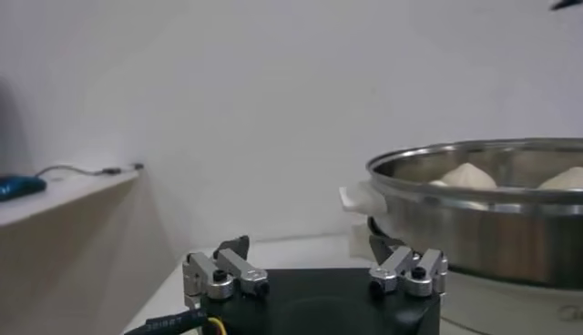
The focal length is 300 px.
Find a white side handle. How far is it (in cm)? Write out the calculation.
Position in the image: (361, 199)
Endpoints: (342, 203), (381, 195)
Size in pixels = sqrt((381 - 342)^2 + (203 - 195)^2) = 40 px
Real size ≈ 4.2 cm
Distance = focal length * real size / size in pixels = 300 * 4.2 / 40 = 31.5 cm
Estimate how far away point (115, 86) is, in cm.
66.6
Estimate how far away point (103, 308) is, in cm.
76.0
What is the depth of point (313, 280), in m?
0.16
